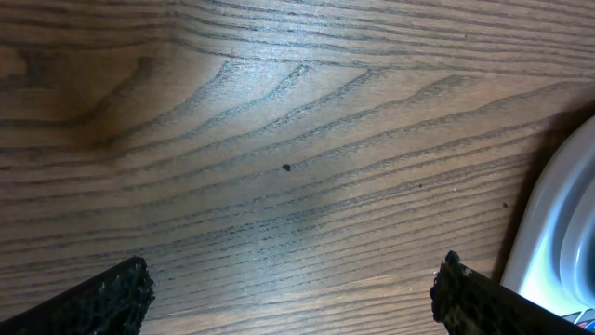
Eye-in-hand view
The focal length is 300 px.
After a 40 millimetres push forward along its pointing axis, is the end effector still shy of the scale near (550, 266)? yes
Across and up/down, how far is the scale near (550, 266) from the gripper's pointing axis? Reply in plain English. To center the scale near (550, 266) on the tool axis, the gripper moves 169 millimetres right and 75 millimetres down.
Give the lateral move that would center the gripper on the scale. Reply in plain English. Laterally, the scale lies away from the gripper tips by 169 millimetres right.
